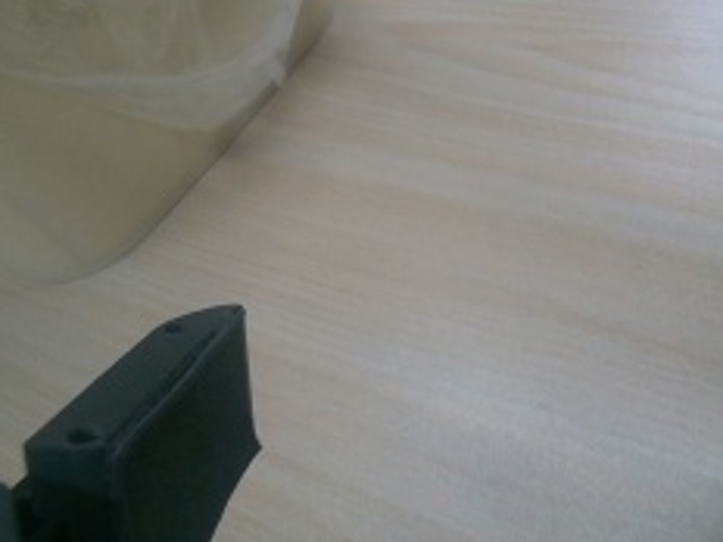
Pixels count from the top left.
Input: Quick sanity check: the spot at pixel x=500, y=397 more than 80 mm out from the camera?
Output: Yes
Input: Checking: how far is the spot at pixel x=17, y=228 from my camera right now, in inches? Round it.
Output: About 7 in
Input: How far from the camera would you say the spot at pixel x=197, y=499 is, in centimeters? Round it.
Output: About 8 cm
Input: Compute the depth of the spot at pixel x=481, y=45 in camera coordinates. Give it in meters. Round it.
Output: About 0.21 m
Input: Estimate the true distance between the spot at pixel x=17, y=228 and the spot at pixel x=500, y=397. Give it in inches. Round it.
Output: About 5 in
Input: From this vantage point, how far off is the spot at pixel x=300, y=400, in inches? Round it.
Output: About 6 in
